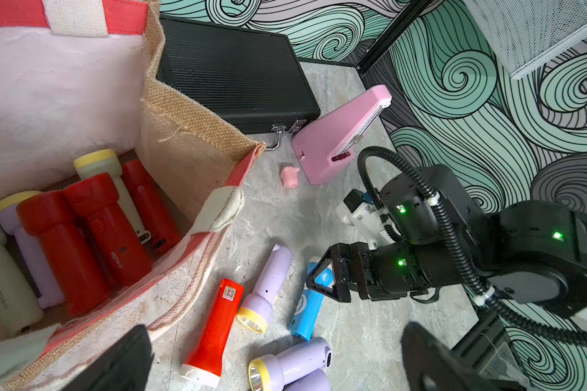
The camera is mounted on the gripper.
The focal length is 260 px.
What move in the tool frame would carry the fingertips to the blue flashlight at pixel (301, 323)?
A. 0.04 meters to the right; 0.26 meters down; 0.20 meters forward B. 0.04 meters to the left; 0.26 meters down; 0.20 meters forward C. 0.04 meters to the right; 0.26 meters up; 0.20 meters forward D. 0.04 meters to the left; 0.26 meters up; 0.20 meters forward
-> A. 0.04 meters to the right; 0.26 meters down; 0.20 meters forward
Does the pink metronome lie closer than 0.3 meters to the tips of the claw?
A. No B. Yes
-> A. No
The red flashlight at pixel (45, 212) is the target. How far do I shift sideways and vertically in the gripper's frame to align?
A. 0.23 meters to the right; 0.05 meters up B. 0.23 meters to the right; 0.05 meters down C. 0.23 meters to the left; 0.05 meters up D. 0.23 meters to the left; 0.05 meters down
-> D. 0.23 meters to the left; 0.05 meters down
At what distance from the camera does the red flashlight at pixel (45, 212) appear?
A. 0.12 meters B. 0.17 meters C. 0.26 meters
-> C. 0.26 meters
